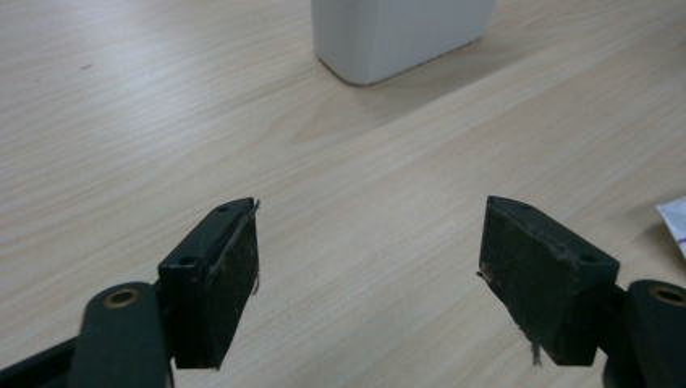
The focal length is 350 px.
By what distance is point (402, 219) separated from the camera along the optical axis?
0.652 ft

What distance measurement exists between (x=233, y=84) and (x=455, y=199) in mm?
176

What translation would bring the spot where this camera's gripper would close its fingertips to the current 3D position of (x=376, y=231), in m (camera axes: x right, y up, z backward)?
(0.009, -0.013, -0.080)

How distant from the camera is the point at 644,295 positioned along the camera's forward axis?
0.062 meters

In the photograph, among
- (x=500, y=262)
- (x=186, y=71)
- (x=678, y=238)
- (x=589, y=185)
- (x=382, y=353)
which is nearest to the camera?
(x=500, y=262)

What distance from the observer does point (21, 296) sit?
0.166 m

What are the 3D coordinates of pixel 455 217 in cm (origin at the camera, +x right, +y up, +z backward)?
(6.4, -1.3, -20.1)

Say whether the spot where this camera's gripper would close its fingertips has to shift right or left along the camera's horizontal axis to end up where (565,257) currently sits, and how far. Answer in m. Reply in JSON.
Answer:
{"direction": "right", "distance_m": 0.035}

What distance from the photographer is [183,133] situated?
228 mm

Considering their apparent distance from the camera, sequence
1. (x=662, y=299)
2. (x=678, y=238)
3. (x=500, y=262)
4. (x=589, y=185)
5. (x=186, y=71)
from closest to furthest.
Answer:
(x=662, y=299)
(x=500, y=262)
(x=678, y=238)
(x=589, y=185)
(x=186, y=71)

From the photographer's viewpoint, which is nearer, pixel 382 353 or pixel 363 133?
pixel 382 353

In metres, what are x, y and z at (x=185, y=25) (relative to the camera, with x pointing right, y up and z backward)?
(-0.135, 0.145, -0.298)

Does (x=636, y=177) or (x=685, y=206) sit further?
(x=636, y=177)

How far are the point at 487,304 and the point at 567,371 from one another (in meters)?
0.042

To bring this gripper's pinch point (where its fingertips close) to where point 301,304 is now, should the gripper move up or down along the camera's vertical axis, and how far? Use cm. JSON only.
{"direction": "down", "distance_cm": 4.6}

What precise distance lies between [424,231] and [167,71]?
0.725ft

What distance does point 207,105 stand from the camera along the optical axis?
24.4cm

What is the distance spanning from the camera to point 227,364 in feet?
0.504

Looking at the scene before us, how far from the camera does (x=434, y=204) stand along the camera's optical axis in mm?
205

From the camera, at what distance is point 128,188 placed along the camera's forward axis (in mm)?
203

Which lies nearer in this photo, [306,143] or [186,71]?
[306,143]

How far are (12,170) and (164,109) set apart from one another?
0.302 ft

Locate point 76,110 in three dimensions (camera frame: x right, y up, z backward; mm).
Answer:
(-181, 57, -236)

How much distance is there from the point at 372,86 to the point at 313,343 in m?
0.183

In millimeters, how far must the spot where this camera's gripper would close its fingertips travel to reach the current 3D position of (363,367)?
81

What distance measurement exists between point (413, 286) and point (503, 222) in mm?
96

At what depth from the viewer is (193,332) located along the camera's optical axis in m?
0.068
